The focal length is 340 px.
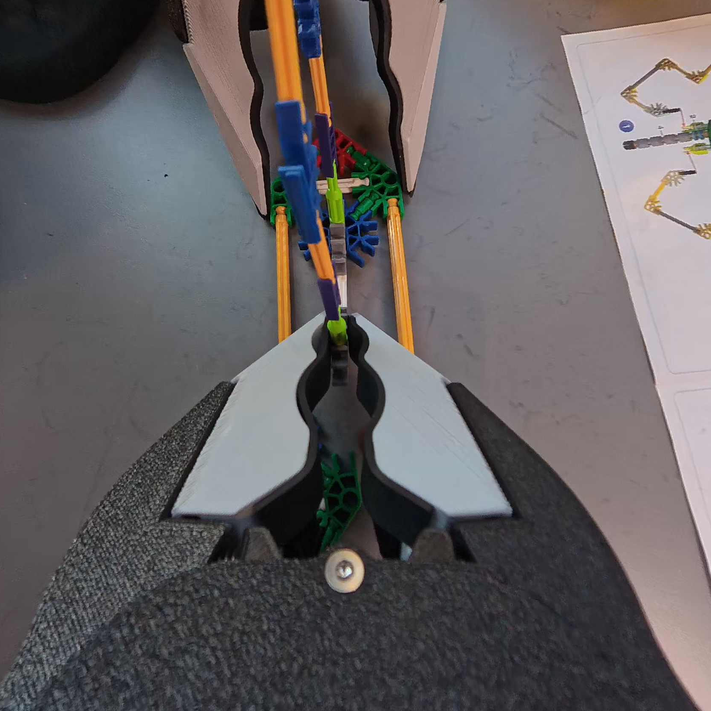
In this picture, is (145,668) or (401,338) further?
(401,338)

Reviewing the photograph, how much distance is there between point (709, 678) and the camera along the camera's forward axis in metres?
0.136

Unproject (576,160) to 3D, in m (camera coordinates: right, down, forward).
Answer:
(0.109, -0.098, 0.173)

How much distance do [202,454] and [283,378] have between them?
0.031 metres

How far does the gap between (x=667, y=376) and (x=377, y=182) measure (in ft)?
0.520

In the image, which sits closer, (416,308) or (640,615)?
(640,615)

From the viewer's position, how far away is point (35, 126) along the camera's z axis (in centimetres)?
17.5

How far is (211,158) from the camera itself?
173mm

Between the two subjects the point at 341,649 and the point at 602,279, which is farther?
the point at 602,279

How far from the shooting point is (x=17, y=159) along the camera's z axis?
0.172 m

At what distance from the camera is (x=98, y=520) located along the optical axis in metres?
0.061

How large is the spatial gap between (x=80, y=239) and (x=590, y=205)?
251 mm

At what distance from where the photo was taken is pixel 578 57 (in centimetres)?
18.3

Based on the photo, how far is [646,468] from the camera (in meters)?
0.149

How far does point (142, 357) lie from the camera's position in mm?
155

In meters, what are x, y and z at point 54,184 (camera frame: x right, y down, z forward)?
(-0.155, -0.088, 0.169)

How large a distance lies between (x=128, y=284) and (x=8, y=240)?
0.068 metres

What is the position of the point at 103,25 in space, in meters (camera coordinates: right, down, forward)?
(-0.131, -0.171, 0.170)

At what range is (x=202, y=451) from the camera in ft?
0.245

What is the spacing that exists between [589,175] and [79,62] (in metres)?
0.265

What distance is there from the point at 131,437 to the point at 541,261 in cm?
20.5
